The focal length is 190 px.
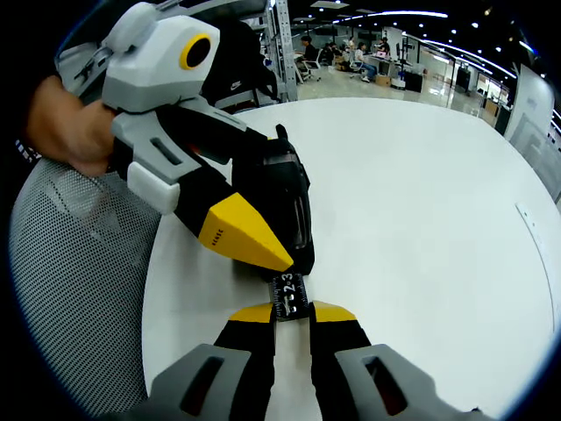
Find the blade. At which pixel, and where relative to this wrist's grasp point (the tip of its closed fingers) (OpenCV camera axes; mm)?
(287, 295), offset (-4, -11, -13)

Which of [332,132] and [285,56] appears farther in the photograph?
[285,56]

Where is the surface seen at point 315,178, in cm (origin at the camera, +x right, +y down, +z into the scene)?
(3.3, -4.5, 21.5)

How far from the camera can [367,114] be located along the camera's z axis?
13.17 inches

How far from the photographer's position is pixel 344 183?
0.204m

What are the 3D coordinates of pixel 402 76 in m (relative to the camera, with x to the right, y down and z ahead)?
(2.613, -3.163, 2.685)

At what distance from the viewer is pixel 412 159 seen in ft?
0.739

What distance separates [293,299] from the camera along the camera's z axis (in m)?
0.111

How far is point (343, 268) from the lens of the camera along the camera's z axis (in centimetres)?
14.4

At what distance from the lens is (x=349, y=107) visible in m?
0.365

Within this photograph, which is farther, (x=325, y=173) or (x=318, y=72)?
(x=318, y=72)

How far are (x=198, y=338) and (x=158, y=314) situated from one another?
53 millimetres

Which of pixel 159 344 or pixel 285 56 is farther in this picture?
pixel 285 56

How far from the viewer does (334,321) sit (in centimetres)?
8.1

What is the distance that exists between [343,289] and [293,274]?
1.73 inches

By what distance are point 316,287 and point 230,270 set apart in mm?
75

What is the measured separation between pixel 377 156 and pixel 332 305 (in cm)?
21.7

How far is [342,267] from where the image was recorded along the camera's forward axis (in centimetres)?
14.4
